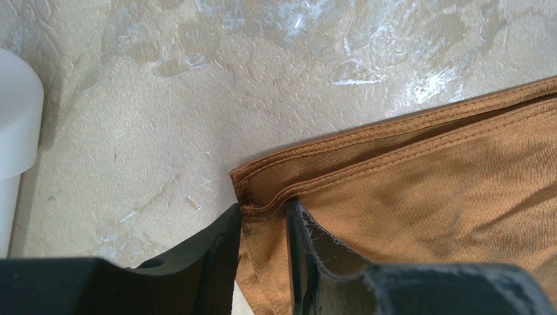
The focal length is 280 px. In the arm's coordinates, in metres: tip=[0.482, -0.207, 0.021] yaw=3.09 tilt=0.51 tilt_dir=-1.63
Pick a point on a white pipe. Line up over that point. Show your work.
White pipe: at (22, 93)
Going straight down, the gripper lands at: (268, 206)
Error right in the image ≈ -0.094 m
Error up in the image ≈ 0.060 m
Image right, in the arm's axes = (cos(yaw), sin(yaw)) = (cos(3.09), sin(3.09)) = (-0.999, 0.052)
Image up, in the arm's axes = (-sin(yaw), cos(yaw)) = (-0.052, -0.999)
Move = error right · image right + error up · image up = -0.094 · (-0.999, 0.052) + 0.060 · (-0.052, -0.999) = (0.091, -0.065) m
Target = tip + move = (0.482, -0.207) + (0.091, -0.065) = (0.573, -0.272) m
Length of the move = √(0.091² + (-0.065)²) = 0.112 m
Lined up before moving (within 0.02 m)? 0.112 ≥ 0.02, so no
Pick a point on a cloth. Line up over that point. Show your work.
Cloth: at (428, 186)
Going straight down, the gripper lands at: (268, 206)
Error right in the image ≈ 0.086 m
Error up in the image ≈ 0.010 m
Image right, in the arm's axes = (cos(yaw), sin(yaw)) = (cos(3.09), sin(3.09)) = (-0.999, 0.052)
Image up, in the arm's axes = (-sin(yaw), cos(yaw)) = (-0.052, -0.999)
Move = error right · image right + error up · image up = 0.086 · (-0.999, 0.052) + 0.010 · (-0.052, -0.999) = (-0.086, -0.006) m
Target = tip + move = (0.482, -0.207) + (-0.086, -0.006) = (0.396, -0.213) m
Length of the move = √((-0.086)² + (-0.006)²) = 0.086 m
Lined up before moving (within 0.02 m)? 0.086 ≥ 0.02, so no
